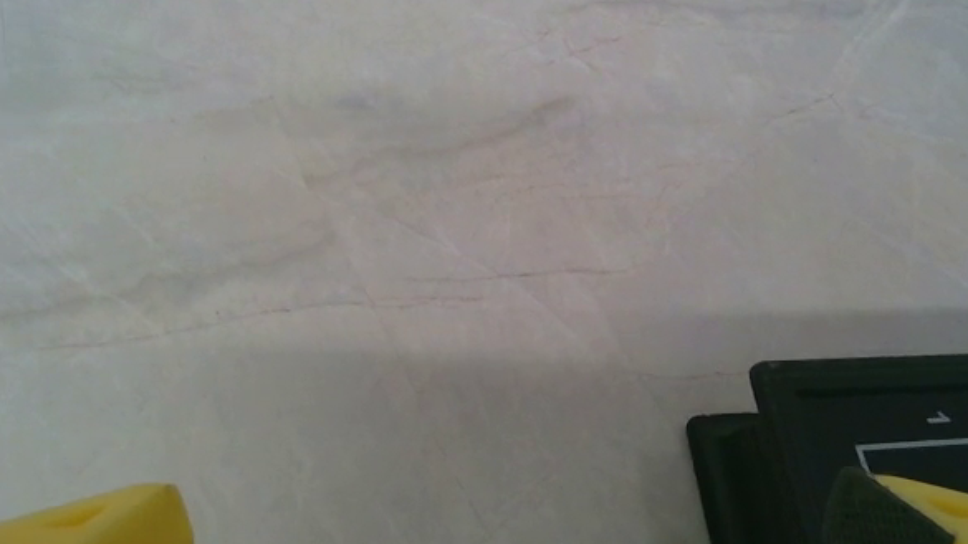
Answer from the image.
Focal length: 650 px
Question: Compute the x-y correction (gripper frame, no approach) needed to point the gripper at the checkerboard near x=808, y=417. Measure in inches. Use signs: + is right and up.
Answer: (2.6, -0.9)

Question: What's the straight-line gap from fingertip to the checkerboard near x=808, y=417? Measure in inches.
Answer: 3.4

